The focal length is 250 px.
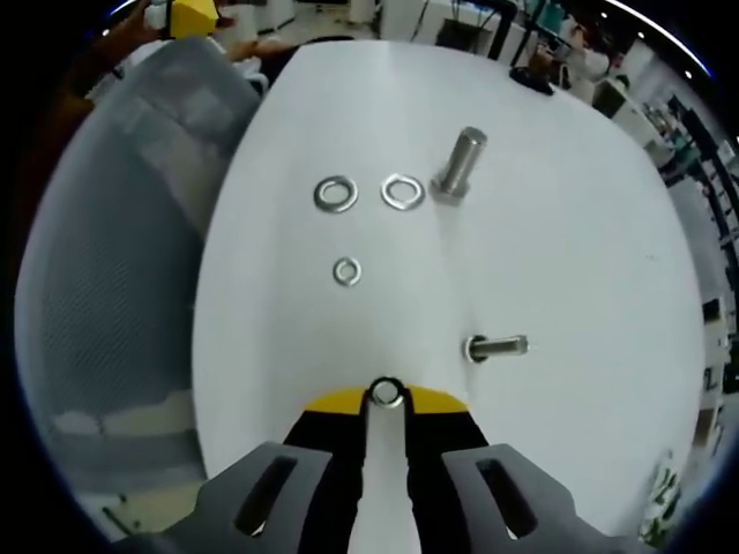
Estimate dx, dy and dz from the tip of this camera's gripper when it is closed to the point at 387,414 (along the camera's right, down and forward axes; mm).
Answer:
(1, 25, 16)

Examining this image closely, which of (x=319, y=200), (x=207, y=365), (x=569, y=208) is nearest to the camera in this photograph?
(x=207, y=365)

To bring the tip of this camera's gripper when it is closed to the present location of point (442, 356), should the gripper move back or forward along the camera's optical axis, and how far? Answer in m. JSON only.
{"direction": "forward", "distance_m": 0.030}

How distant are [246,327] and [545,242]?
0.259m

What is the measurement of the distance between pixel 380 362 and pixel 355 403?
0.062m

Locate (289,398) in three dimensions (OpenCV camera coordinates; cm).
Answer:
(-6.0, 7.8, 14.1)

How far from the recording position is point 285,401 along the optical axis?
0.459ft

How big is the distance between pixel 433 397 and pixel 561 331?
15.2 cm

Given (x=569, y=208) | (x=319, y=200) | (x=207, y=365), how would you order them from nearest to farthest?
(x=207, y=365), (x=319, y=200), (x=569, y=208)

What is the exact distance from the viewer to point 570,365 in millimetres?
156

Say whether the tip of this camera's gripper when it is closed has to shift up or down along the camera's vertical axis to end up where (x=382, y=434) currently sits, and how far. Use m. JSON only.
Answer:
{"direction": "down", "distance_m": 0.038}

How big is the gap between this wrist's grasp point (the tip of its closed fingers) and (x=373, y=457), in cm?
5.6

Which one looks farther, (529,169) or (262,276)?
(529,169)

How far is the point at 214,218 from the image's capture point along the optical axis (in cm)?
17.6

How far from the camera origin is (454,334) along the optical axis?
0.160 meters

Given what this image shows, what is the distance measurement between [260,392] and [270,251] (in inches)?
4.06

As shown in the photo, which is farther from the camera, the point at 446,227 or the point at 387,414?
the point at 446,227

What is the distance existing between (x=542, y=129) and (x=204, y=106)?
453mm

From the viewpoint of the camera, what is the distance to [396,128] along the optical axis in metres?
0.217

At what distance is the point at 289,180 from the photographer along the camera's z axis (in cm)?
19.0

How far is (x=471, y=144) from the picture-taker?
0.431ft

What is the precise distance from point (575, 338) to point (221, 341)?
291 mm

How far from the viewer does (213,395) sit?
0.443 feet

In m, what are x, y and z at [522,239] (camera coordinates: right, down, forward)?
(0.125, -0.037, 0.187)

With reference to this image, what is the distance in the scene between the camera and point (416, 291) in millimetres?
167

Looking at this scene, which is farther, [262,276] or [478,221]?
[478,221]

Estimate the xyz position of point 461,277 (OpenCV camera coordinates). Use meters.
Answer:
(0.060, -0.003, 0.172)
